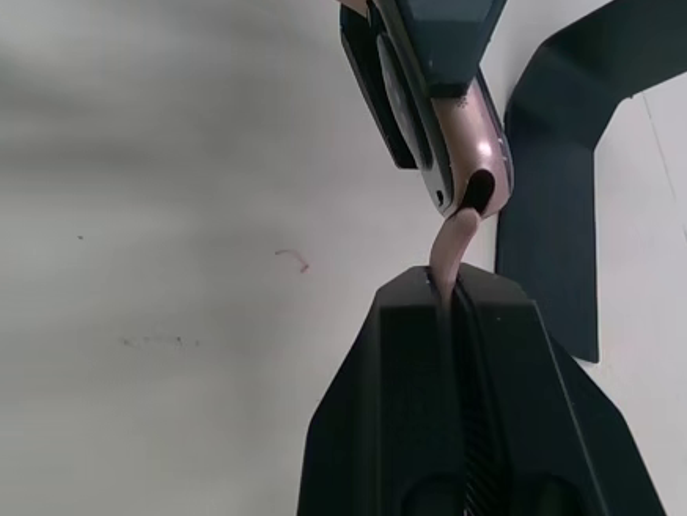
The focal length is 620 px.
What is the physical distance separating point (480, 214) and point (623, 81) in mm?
202

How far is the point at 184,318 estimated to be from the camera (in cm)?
15.9

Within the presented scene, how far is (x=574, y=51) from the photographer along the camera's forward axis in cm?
23.9

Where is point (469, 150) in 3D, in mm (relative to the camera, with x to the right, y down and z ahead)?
(16, -14, 79)

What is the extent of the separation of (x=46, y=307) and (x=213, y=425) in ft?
0.158

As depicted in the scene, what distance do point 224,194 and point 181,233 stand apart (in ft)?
0.055

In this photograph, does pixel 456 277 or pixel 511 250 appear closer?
pixel 456 277

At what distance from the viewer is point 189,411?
0.155m

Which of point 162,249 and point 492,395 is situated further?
point 162,249

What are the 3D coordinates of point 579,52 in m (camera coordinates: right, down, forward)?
(0.095, -0.082, 0.239)

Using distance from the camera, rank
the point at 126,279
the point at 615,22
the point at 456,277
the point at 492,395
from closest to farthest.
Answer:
1. the point at 492,395
2. the point at 456,277
3. the point at 126,279
4. the point at 615,22

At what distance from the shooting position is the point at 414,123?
0.277ft

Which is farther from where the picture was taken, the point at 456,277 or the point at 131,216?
the point at 131,216

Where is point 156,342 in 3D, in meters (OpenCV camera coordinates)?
(-0.045, 0.020, 0.154)

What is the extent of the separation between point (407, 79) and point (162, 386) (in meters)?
0.105

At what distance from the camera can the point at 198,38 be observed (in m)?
0.177

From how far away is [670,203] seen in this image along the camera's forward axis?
1.003 feet

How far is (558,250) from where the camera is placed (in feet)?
0.800

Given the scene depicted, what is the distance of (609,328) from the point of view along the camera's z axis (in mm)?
255

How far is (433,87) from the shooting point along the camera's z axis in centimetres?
7.3

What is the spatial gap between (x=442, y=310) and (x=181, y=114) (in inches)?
4.61

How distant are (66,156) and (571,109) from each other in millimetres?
199

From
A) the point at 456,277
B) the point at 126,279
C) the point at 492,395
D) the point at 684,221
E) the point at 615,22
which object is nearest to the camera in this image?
the point at 492,395
